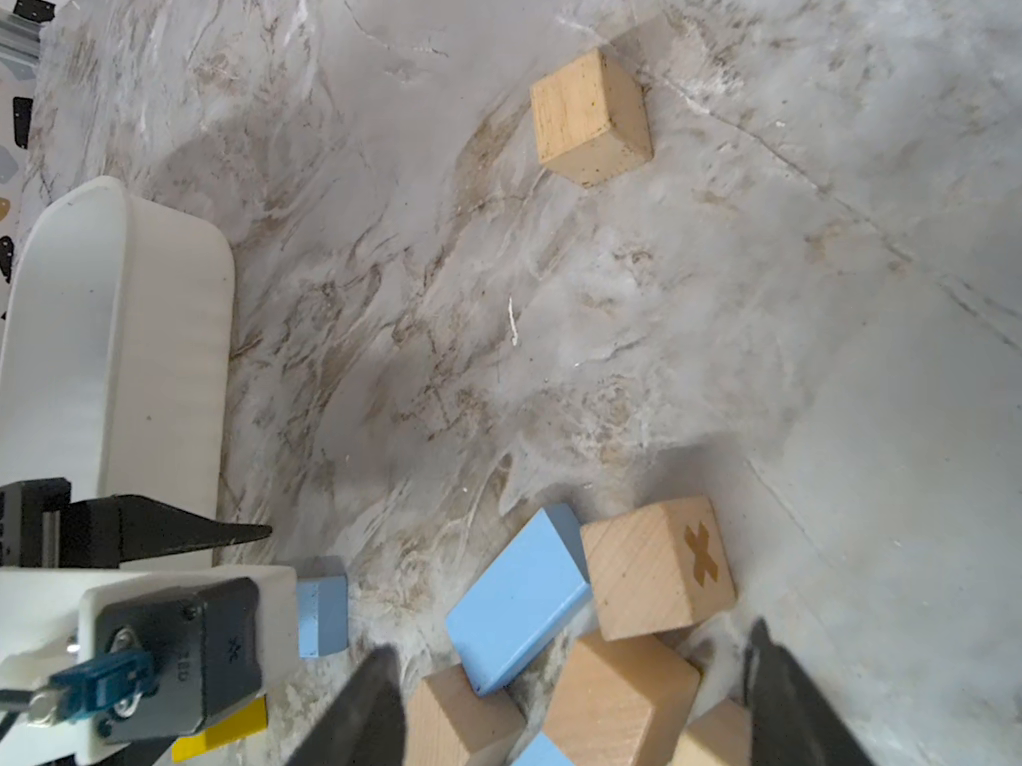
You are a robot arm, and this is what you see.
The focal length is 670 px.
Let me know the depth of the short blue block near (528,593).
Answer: 0.225 m
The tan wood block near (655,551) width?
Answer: 0.039 m
